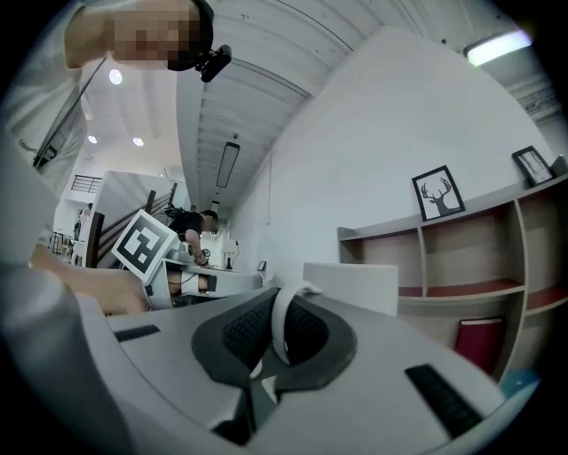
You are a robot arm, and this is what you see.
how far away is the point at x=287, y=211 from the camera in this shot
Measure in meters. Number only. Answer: 1.28
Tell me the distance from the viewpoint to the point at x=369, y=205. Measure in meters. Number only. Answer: 0.57
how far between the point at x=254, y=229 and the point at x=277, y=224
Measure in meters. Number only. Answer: 0.78
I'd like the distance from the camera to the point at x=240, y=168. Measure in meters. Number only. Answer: 2.59
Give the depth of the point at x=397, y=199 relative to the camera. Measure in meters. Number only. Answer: 0.46
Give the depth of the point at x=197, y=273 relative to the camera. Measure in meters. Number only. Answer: 0.13
